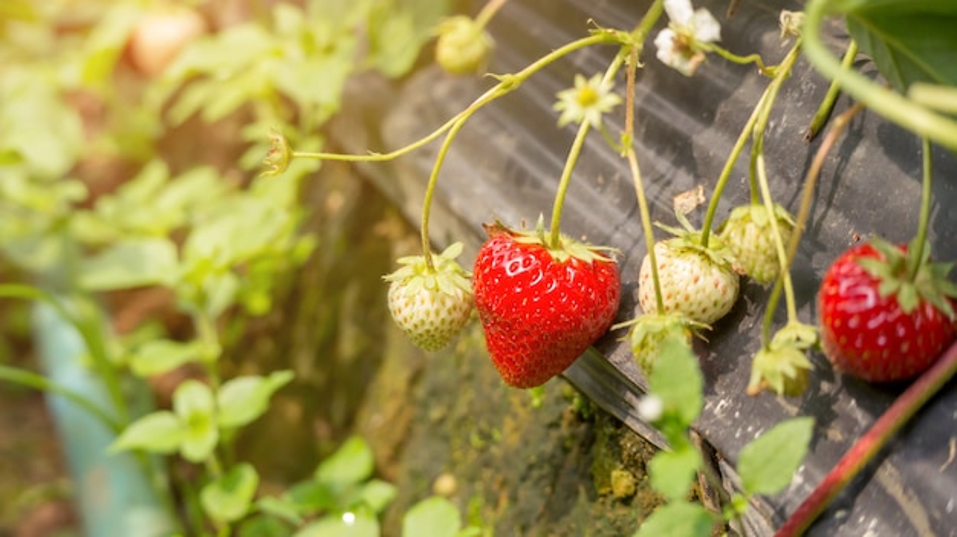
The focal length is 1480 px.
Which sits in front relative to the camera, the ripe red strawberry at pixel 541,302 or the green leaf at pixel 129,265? the ripe red strawberry
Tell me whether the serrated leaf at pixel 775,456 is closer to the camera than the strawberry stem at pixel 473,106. yes
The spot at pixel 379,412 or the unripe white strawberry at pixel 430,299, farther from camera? the spot at pixel 379,412
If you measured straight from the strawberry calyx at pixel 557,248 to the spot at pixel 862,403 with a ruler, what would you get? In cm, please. about 8.0 centimetres
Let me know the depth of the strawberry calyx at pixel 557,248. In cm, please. about 35.3 centimetres
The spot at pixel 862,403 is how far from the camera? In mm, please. about 321 millimetres
